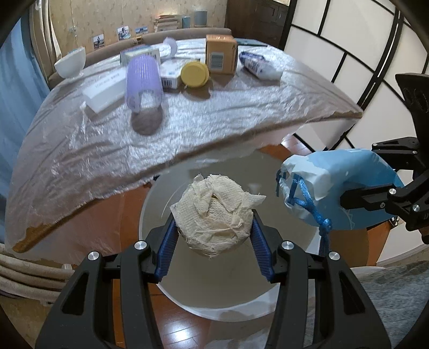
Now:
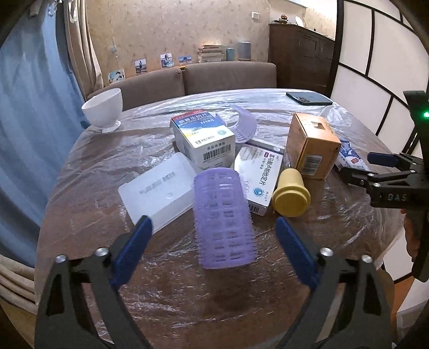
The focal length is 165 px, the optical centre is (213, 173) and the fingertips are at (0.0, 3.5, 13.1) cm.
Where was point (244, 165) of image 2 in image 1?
[165, 65]
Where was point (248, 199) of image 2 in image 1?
[163, 77]
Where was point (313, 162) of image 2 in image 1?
[217, 58]
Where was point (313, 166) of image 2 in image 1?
[219, 62]
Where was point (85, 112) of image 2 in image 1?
[58, 65]
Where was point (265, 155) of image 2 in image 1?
[182, 60]
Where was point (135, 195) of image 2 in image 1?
[92, 89]
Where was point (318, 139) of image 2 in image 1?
[217, 41]
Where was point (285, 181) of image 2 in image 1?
[189, 63]
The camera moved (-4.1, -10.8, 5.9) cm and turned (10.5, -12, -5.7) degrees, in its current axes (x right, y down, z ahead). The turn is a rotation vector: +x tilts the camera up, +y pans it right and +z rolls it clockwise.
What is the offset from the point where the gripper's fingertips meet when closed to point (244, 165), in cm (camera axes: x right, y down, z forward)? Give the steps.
Same point in image 1: (165, 65)
Lens distortion: too large to triangulate
Estimated depth ≈ 16.0 cm
Right of the camera = (x − centre x) × depth ÷ focal length = (244 − 213) × 16.0 ÷ 165 = 3.0 cm
Down from the camera = (y − centre y) × depth ÷ focal length = (165 − 173) × 16.0 ÷ 165 = -0.8 cm
Offset = (right, down, depth) − fingertips = (3.0, -0.8, 16.0) − (0.0, 3.5, 13.1) = (3.0, -4.3, 2.9) cm
Between the fingers? no
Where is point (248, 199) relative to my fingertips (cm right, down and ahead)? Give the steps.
Same point in image 1: (163, 77)
Lens distortion: too large to triangulate
Estimated depth ≈ 13.3 cm
Right of the camera ≈ 3.0 cm
Down from the camera ≈ 2.1 cm
Offset = (right, down, depth) − fingertips = (3.0, 2.1, 13.3) − (0.0, 3.5, 13.1) = (3.0, -1.4, 0.2) cm
Between the fingers? maybe
